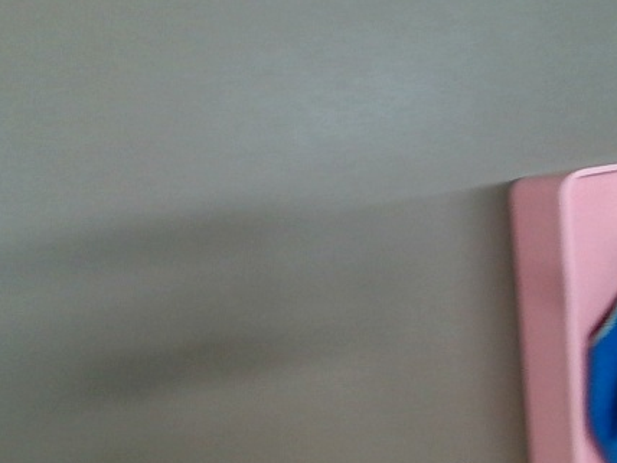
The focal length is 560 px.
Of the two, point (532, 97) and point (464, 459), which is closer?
point (532, 97)

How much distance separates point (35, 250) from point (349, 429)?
291 mm

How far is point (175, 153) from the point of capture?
42.8 cm

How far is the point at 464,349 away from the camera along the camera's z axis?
46.1cm

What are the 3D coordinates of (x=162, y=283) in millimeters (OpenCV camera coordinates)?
(-115, 41, 439)

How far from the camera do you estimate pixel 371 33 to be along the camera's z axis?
1.399ft

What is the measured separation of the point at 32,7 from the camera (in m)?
0.411

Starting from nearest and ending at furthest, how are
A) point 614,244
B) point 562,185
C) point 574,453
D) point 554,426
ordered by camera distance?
point 562,185 → point 574,453 → point 554,426 → point 614,244

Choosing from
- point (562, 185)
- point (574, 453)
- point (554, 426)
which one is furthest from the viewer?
point (554, 426)

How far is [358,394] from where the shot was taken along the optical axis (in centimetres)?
46.0

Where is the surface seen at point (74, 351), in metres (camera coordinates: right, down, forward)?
(-0.187, 0.096, 0.441)

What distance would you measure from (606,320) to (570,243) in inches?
6.16

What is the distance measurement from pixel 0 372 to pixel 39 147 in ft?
0.597

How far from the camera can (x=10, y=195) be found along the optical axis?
0.424 m

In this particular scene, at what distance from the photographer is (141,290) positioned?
1.440 ft

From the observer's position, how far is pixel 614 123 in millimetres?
445

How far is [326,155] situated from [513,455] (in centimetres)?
30.9

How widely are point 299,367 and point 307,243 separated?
103 millimetres

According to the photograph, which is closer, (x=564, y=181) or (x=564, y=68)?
(x=564, y=181)

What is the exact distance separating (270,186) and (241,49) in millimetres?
102

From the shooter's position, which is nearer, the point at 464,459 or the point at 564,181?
the point at 564,181

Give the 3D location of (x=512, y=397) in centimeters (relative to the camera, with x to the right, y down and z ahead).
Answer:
(17.6, 14.3, 46.9)

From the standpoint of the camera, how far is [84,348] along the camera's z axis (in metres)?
0.441
